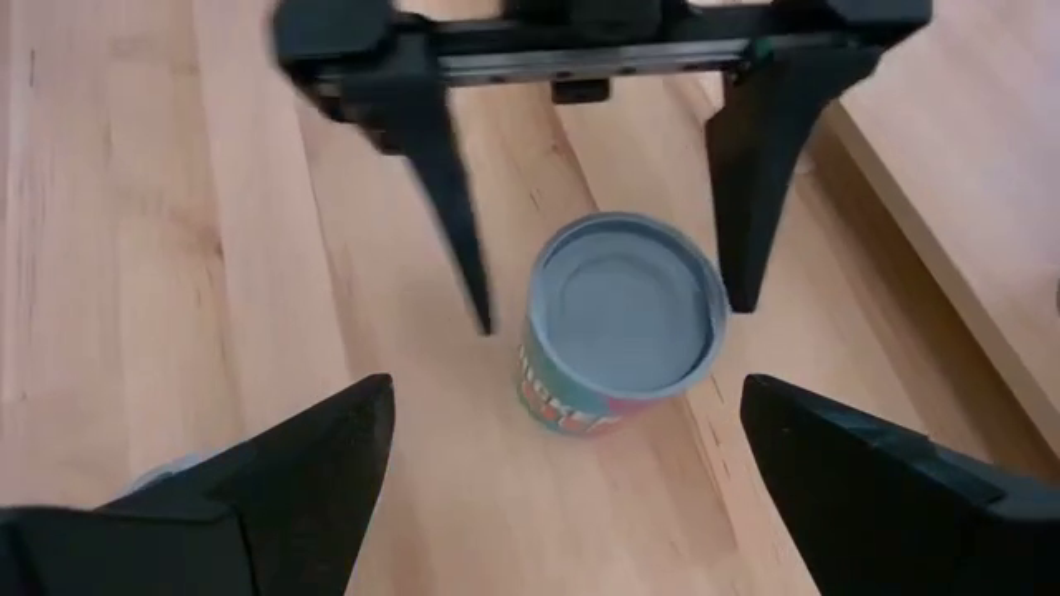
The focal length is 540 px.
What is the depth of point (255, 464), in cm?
6.7
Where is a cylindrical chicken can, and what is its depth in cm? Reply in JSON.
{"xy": [623, 325], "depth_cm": 15.9}
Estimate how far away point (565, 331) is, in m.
0.16
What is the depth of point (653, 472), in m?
0.23
